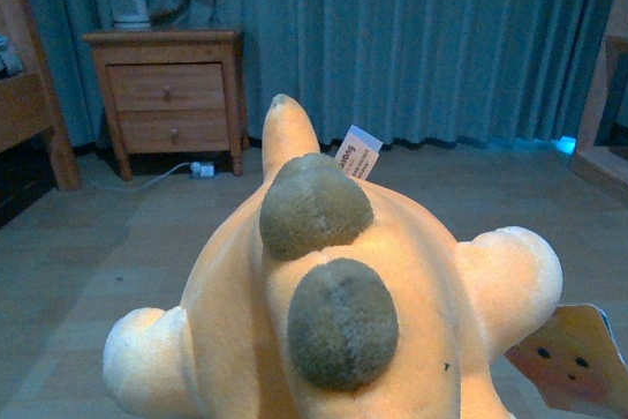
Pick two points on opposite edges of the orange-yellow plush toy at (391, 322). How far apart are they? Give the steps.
Actual size: about 15.8 cm
Edge pixels: (118, 322), (543, 322)
Apparent size = 543 - 118 = 425 px
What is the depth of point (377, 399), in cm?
6.6
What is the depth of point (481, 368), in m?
0.146
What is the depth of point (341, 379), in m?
0.065
